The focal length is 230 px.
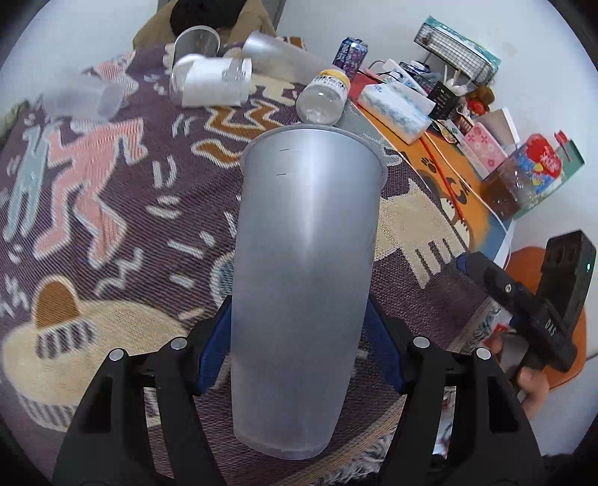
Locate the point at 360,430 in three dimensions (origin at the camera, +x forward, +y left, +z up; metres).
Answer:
(0.139, -0.052, -0.161)

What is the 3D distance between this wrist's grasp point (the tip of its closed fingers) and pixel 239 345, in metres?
0.05

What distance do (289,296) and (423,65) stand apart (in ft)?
3.05

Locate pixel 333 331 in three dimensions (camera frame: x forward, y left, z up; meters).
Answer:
(0.084, -0.014, -0.036)

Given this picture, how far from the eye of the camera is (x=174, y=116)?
23.4 cm

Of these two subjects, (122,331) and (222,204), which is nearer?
(122,331)

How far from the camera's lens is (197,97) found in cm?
23.2

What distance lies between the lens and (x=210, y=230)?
184 millimetres

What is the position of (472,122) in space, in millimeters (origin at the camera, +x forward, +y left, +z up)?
(495, -546, 369)

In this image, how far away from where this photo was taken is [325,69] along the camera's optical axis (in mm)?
328

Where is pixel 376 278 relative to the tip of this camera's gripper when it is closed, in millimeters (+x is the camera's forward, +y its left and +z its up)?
(82, -76, -3)

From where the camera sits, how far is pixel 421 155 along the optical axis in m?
0.39

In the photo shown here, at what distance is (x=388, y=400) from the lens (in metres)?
0.16

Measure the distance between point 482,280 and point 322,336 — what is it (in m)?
0.13

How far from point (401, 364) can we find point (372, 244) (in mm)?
55

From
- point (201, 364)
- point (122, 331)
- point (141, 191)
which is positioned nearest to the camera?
point (201, 364)

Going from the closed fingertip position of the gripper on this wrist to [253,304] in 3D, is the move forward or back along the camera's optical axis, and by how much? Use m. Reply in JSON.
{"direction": "back", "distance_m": 0.041}

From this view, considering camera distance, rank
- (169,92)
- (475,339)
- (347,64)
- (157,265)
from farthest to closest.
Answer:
(347,64) > (169,92) > (475,339) > (157,265)

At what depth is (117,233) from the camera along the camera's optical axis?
6.01 inches

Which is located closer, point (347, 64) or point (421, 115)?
point (421, 115)

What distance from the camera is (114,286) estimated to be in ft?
0.44

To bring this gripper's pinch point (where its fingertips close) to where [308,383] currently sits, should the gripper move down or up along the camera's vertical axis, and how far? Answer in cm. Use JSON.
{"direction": "down", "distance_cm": 2.3}

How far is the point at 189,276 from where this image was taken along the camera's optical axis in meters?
0.16

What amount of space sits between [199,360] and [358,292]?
0.07 metres

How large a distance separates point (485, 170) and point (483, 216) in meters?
0.22

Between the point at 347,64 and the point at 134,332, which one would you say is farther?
the point at 347,64

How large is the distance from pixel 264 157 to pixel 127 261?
0.14 metres
